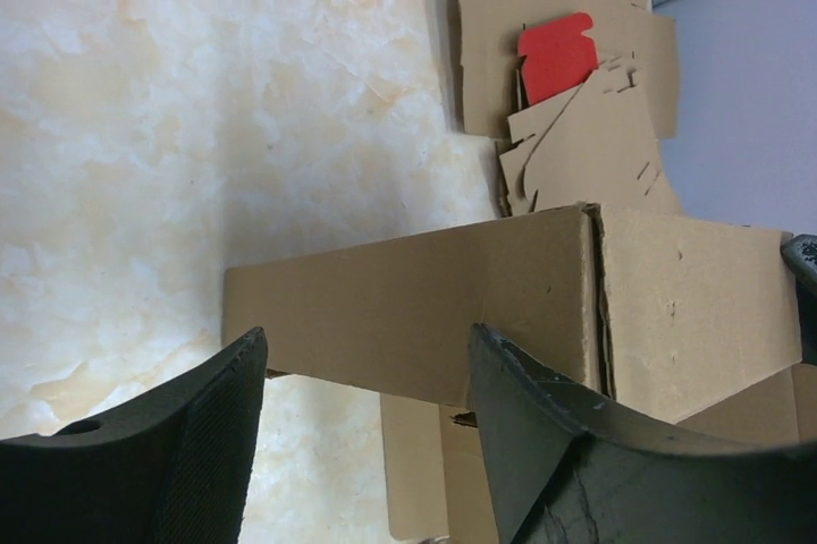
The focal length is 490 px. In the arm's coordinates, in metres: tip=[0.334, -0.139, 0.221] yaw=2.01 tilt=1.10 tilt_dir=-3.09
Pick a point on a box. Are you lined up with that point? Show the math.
Box: at (641, 297)
Spot straight below the gripper: (181, 326)
Offset right in the image ~ 0.049 m
Offset up in the image ~ 0.011 m
Image right, in the arm's axes = (cos(yaw), sin(yaw)) = (cos(2.01), sin(2.01)) = (-0.425, 0.905)
Image up, in the arm's axes = (-sin(yaw), cos(yaw)) = (-0.905, -0.425)
Move = offset right * image right + offset up * image up = 0.049 * (-0.425, 0.905) + 0.011 * (-0.905, -0.425) = (-0.031, 0.040) m
New position = tip + move = (0.334, -0.139) + (-0.031, 0.040) = (0.303, -0.099) m
Length of the move = sqrt((-0.031)**2 + 0.040**2) = 0.051 m
Lined up (within 0.02 m)? 0.051 >= 0.02, so no
